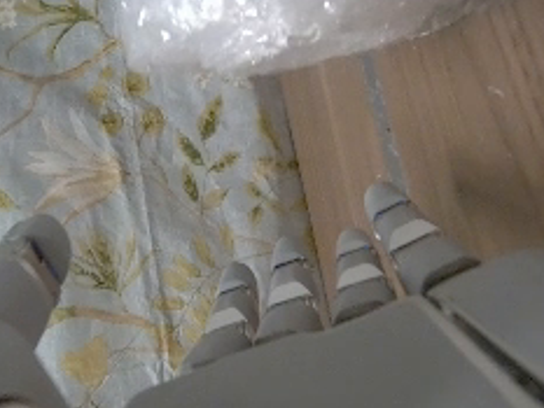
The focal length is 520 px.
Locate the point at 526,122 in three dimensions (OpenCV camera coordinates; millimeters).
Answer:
(77, -23, 172)

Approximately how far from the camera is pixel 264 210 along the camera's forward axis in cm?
52.2

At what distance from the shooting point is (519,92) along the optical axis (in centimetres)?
17.4

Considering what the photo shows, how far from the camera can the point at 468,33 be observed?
0.196 meters

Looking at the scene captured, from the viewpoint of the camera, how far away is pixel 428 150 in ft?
0.800

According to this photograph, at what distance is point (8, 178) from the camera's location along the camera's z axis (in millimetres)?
494

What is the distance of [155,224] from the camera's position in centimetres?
50.0

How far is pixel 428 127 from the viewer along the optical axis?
0.240 m

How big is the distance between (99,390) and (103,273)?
97 millimetres

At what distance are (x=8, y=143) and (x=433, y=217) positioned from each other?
1.440 feet

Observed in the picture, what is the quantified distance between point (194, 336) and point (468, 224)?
306 mm

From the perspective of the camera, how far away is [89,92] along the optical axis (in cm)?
55.3

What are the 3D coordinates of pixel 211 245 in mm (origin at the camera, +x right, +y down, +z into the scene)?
(-61, 38, 501)

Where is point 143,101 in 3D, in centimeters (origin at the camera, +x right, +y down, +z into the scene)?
(-14.2, -10.3, 55.5)

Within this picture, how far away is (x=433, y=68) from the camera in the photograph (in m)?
0.226
